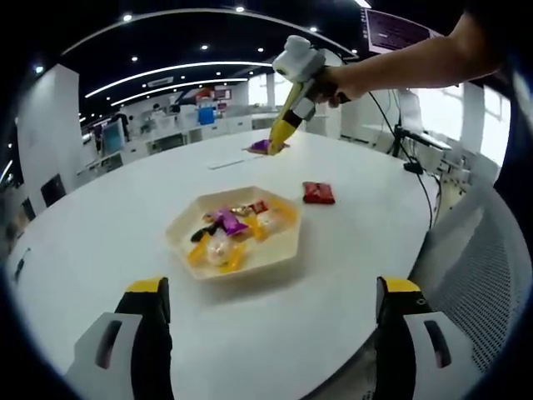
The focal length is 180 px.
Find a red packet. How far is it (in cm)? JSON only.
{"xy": [318, 192], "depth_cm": 36.7}
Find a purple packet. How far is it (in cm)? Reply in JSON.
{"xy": [266, 146], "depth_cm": 29.2}
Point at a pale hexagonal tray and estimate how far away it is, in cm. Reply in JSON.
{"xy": [283, 246], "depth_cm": 24.9}
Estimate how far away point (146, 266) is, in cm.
20.9
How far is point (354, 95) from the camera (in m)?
0.251
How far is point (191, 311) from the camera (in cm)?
15.9
